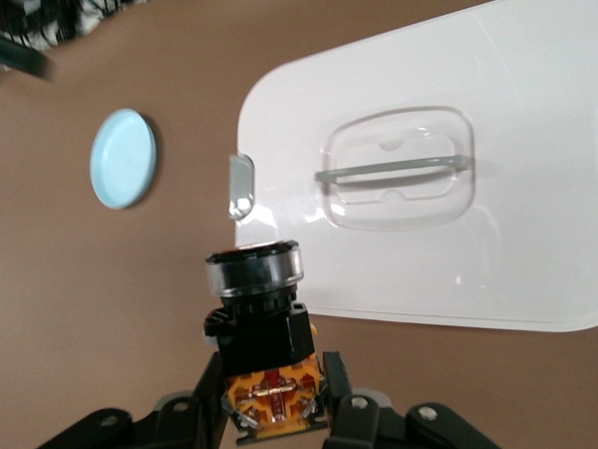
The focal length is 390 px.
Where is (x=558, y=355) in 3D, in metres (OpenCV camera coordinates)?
(0.251, 0.127, 0.365)

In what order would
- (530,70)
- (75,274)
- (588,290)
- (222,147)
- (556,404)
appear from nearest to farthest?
(588,290) → (530,70) → (556,404) → (222,147) → (75,274)

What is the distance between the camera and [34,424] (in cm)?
82.9

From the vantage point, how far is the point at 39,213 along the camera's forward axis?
2.921ft

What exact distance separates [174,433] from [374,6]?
1.750 feet

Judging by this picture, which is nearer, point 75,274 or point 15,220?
point 75,274

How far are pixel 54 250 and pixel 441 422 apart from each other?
0.938m

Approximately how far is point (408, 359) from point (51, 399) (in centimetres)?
77.4

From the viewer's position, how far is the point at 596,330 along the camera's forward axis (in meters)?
0.352

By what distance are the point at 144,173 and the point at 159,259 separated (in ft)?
0.515

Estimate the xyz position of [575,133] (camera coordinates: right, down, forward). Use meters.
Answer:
(0.178, -0.059, 0.246)

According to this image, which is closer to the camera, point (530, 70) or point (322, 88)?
point (530, 70)

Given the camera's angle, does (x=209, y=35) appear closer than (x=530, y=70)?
No

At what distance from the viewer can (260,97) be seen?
0.380m

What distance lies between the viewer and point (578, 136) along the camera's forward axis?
24.5 centimetres

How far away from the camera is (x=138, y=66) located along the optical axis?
0.740 m

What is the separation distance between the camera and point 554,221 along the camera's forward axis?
9.77 inches

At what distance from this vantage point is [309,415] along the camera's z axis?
0.435 feet

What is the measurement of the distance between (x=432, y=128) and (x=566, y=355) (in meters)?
0.261

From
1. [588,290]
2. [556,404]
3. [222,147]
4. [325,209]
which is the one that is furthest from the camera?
[222,147]

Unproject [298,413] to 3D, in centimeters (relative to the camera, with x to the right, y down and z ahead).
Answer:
(0.0, 6.5, 13.1)

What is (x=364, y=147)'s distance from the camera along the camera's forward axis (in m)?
0.323
